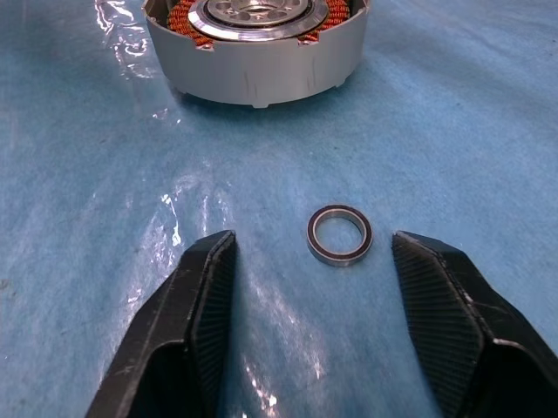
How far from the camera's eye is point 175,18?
149 mm

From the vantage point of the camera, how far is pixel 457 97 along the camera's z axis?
0.156 m

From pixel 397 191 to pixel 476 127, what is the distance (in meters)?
0.053

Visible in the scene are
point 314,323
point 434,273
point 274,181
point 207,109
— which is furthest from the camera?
point 207,109

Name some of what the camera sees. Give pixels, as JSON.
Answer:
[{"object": "small dark ring", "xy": [340, 235]}]

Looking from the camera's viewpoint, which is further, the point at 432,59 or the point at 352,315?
the point at 432,59

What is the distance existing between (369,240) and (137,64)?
0.523 ft

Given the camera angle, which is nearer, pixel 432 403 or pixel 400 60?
pixel 432 403

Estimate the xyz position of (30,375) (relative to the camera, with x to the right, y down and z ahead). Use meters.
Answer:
(-0.063, 0.043, 0.089)

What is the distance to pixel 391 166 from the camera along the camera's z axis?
131mm

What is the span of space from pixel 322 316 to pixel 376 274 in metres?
0.021

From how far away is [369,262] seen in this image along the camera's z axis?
105mm

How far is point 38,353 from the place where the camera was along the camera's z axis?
9.2cm

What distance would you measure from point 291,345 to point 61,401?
5.9cm

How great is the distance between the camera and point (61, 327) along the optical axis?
9.7 cm

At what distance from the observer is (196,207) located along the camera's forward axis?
12.3 cm

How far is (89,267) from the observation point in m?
0.110

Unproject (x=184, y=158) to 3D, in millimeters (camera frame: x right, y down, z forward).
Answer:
(-36, -21, 140)
